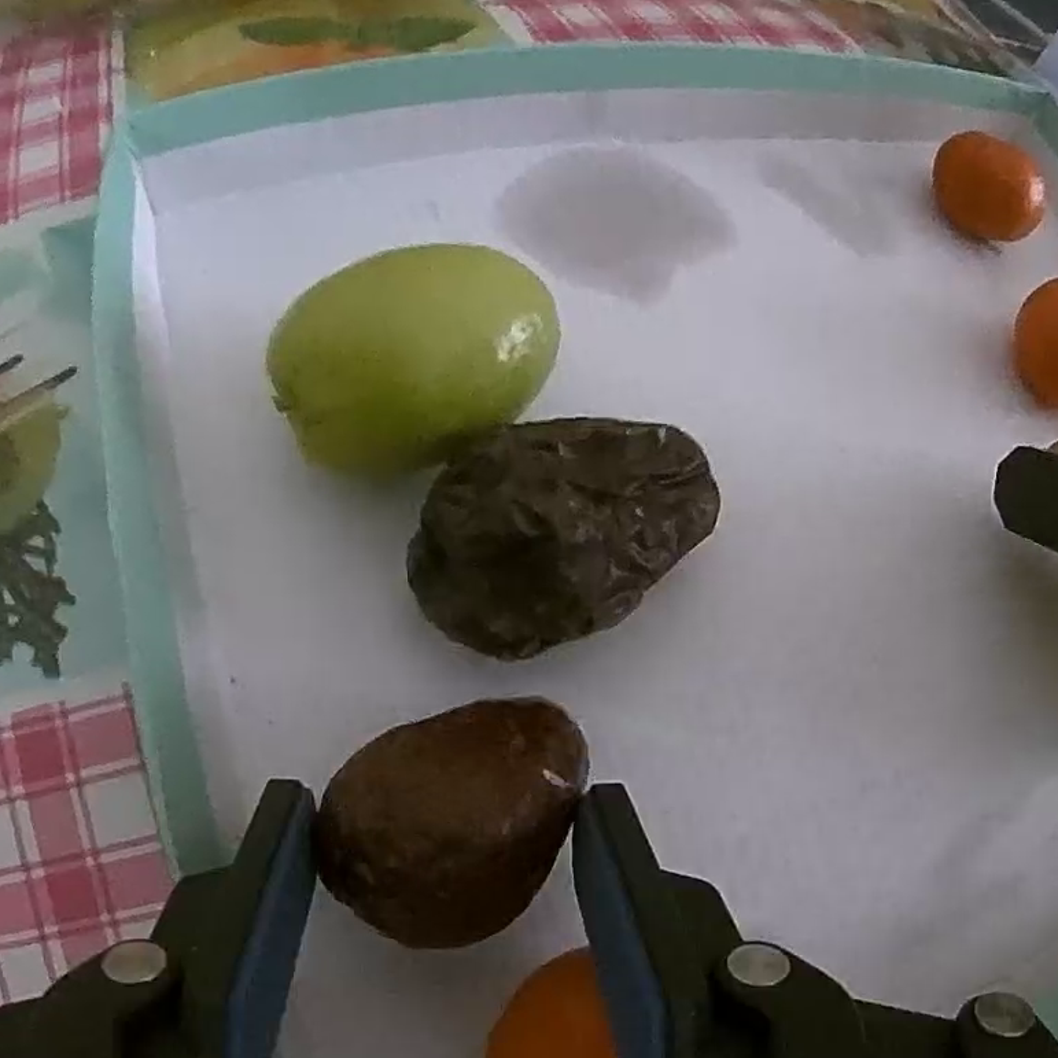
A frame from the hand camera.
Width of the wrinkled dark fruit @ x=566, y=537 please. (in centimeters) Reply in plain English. The width across the wrinkled dark fruit @ x=566, y=537 works out to 3.4 cm.
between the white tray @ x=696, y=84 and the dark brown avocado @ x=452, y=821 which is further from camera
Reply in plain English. Measured from the camera, the farther of the white tray @ x=696, y=84 and the dark brown avocado @ x=452, y=821 is the white tray.
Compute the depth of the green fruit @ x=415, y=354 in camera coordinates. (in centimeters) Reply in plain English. From where the picture was taken, the green fruit @ x=415, y=354 is about 12.9 cm away.
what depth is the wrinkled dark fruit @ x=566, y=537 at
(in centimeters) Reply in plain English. Looking through the camera, the wrinkled dark fruit @ x=566, y=537 is about 12.2 cm away.
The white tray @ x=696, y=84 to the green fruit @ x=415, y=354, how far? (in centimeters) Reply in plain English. The straight-line distance between the white tray @ x=696, y=84 and the green fruit @ x=415, y=354 is 12.7 cm.
